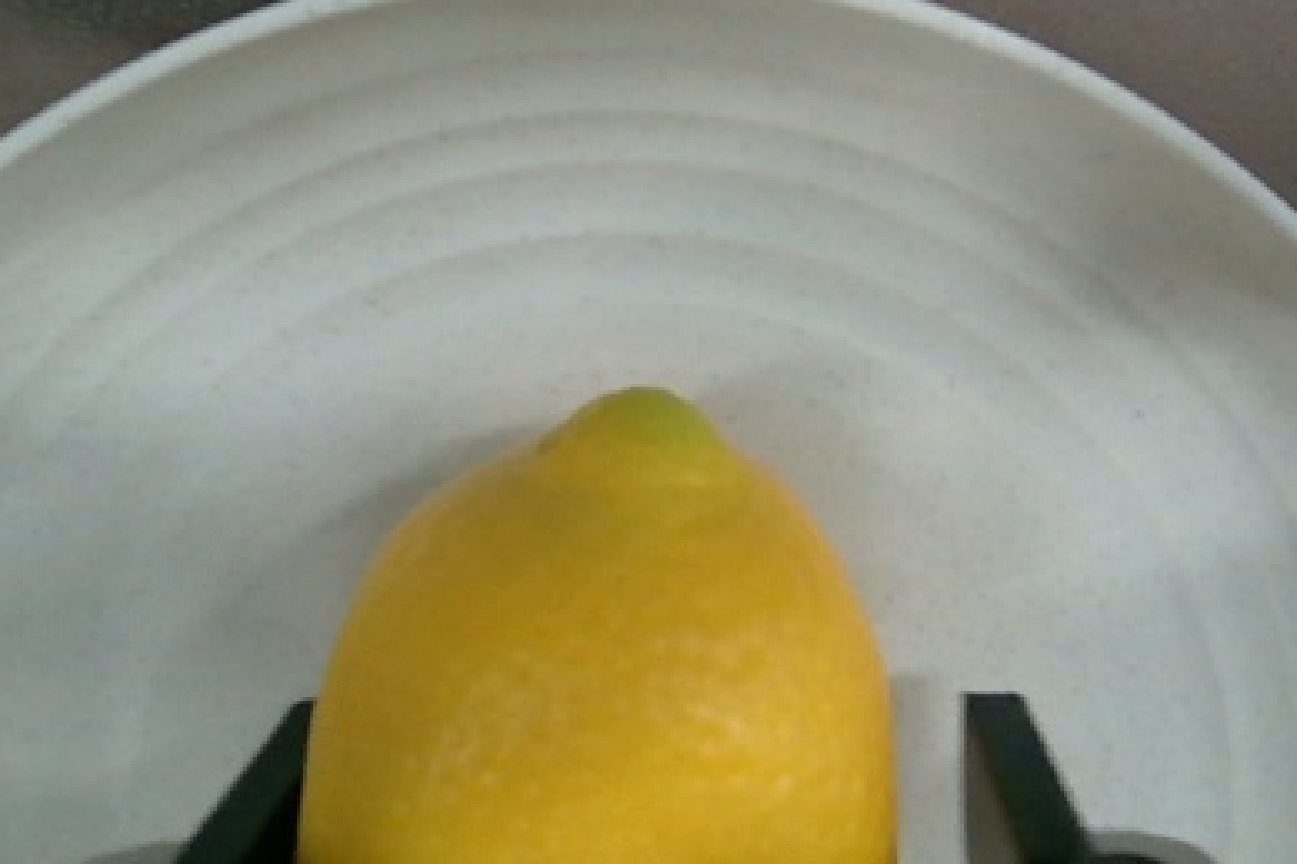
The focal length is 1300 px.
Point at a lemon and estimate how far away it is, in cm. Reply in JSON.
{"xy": [605, 762], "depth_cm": 11.1}
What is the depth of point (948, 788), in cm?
16.4
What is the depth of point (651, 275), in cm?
15.2
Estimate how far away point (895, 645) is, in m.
0.163
